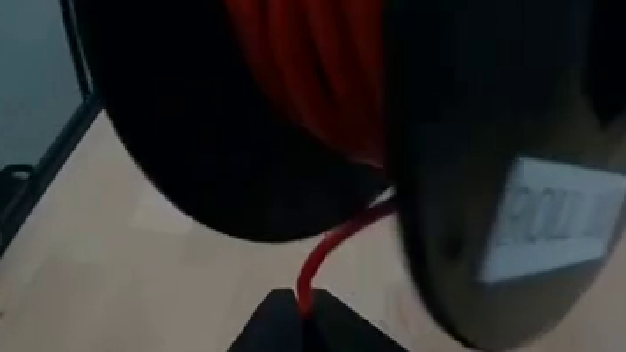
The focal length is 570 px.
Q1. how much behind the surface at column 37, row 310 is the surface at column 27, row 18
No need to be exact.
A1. 1707 mm

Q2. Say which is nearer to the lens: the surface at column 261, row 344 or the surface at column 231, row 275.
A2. the surface at column 261, row 344

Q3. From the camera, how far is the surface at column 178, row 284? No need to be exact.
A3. 337 mm

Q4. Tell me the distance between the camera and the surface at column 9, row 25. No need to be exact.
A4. 2003 mm

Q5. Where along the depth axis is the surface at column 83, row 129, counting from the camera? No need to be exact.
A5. 440 mm

